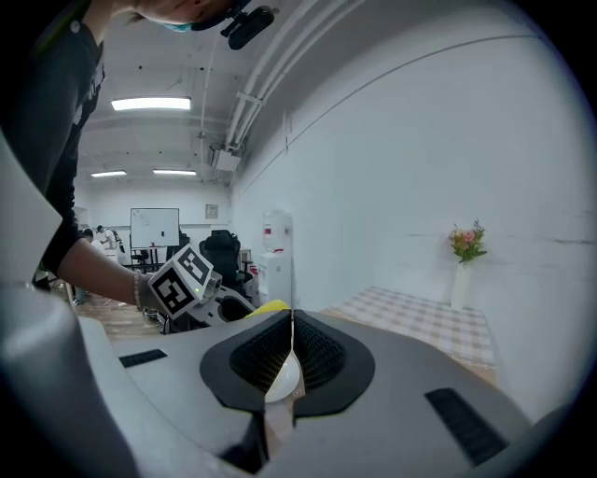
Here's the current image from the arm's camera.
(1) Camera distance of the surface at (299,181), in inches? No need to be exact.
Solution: 53 inches
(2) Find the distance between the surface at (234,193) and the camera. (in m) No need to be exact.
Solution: 4.01 meters
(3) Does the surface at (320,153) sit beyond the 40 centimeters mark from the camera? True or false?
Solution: true
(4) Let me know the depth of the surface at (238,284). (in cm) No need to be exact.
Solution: 154 centimeters
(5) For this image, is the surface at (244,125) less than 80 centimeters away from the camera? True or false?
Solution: false
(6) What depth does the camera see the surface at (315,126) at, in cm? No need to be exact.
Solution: 110 centimeters
